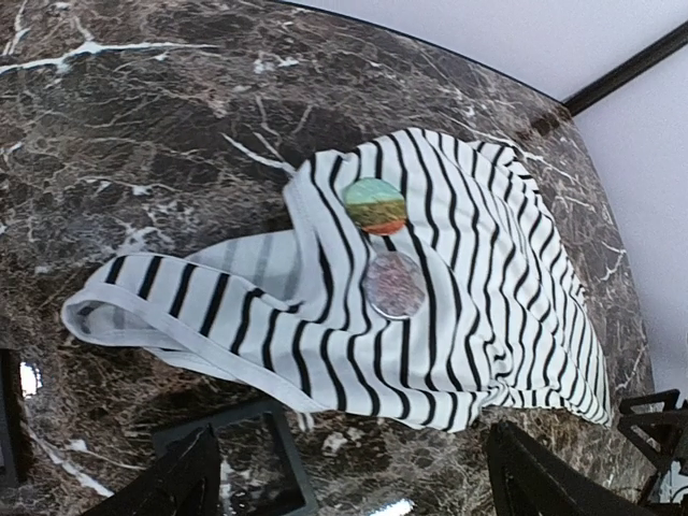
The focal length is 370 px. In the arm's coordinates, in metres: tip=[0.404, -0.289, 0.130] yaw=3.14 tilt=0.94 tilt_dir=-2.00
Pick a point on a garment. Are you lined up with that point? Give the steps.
Garment: at (269, 312)
Going straight down, the gripper lands at: (248, 428)
Gap right in the image ≈ 0.002 m
Gap up in the image ≈ 0.060 m
Image right, in the arm's axes = (cos(yaw), sin(yaw)) = (cos(3.14), sin(3.14)) = (-1.000, 0.002)
Image up, in the arm's axes = (-sin(yaw), cos(yaw)) = (-0.002, -1.000)
Move = gap right × image right + gap up × image up = 0.002 × (-1.000, 0.002) + 0.060 × (-0.002, -1.000) = (-0.002, -0.060) m
Goal = tip + move = (0.404, -0.289) + (-0.002, -0.060) = (0.402, -0.349) m
Length of the move = √((-0.002)² + (-0.060)²) = 0.060 m
Lined up (within 0.02 m)? 0.060 ≥ 0.02, so no
